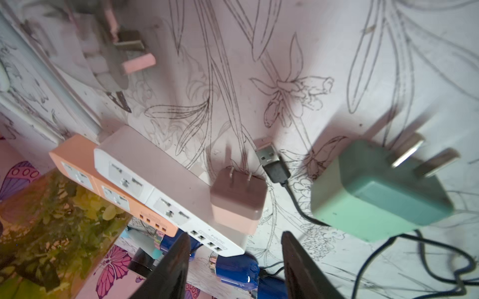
Input: For the fingertips to meet the green adapter at pixel 376,191, what sideways, vertical and forward/back shift is required in centimeters? Return JSON. Positive means right and down and forward.
Output: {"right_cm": 6.2, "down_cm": -3.8, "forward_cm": -0.4}
Input: Is the white power strip at pixel 155,186 on the gripper's right or left side? Return JSON.
Output: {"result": "left"}
Input: Would the hand remain short of the pink adapter at pixel 236,201 following a 1.5cm forward move along its axis? Return JSON.
Output: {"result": true}
